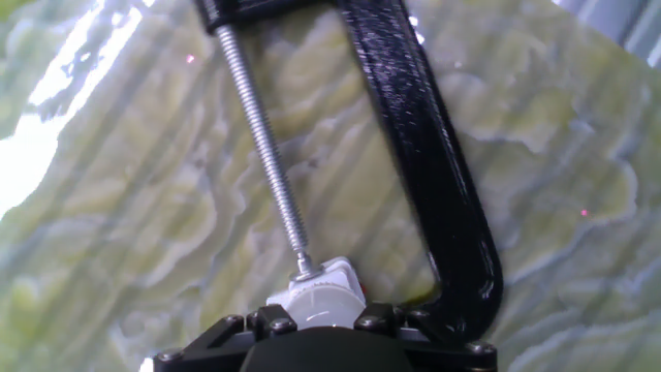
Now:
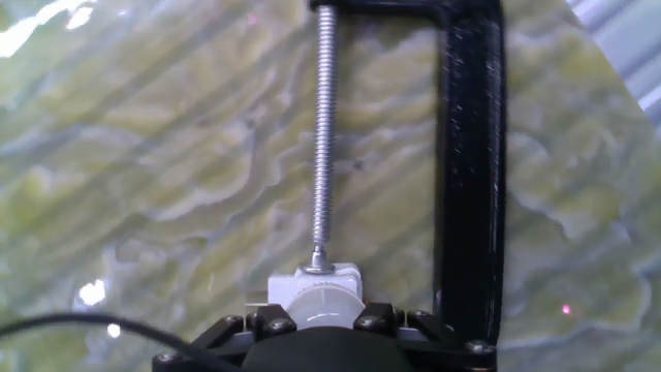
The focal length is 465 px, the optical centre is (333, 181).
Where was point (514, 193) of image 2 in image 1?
[466, 131]
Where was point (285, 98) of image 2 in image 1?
[221, 127]
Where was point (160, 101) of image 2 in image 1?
[108, 175]
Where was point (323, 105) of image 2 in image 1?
[255, 120]
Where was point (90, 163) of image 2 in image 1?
[67, 257]
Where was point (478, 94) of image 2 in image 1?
[395, 53]
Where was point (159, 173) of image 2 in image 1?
[132, 241]
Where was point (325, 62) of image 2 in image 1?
[241, 80]
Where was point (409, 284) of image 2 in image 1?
[403, 254]
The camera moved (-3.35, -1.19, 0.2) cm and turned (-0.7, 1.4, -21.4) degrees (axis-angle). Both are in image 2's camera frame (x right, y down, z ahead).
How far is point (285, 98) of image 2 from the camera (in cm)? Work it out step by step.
Same point in image 1: (221, 127)
Lens distortion: small
With the camera's turn undone = (221, 127) rotated by (0.7, -1.4, 21.4) degrees = (238, 81)
Parallax in x = 238 - 285 = -47 px
Pixels from centre = 238 - 333 = -95 px
Depth = (focal length * move right - pixels from centre * move ahead) / parallax = (465 * (-3.35) - (-95) * 0.2) / (-47) = (-1557.75 - (-19)) / (-47) = -1538.75 / (-47) = 32.7 cm
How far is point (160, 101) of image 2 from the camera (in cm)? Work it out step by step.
Same point in image 1: (108, 175)
Lens distortion: small
With the camera's turn undone = (108, 175) rotated by (0.7, -1.4, 21.4) degrees = (113, 84)
Parallax in x = 113 - 160 = -47 px
Pixels from centre = 113 - 333 = -220 px
Depth = (focal length * move right - pixels from centre * move ahead) / parallax = (465 * (-3.35) - (-220) * 0.2) / (-47) = (-1557.75 - (-44)) / (-47) = -1513.75 / (-47) = 32.2 cm
